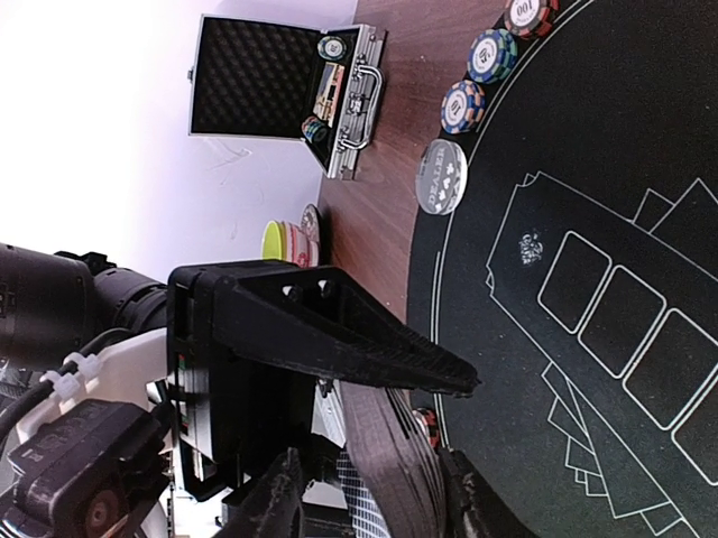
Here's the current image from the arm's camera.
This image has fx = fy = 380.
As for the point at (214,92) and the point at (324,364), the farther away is the point at (214,92).
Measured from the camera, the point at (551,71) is 0.184 meters away.
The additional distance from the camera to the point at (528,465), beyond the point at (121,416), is 0.111 meters.
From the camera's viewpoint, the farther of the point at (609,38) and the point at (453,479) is the point at (609,38).
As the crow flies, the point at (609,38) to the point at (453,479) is 0.208 meters.
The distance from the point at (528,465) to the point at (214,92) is 0.635 meters.
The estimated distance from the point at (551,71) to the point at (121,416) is 0.253 meters.
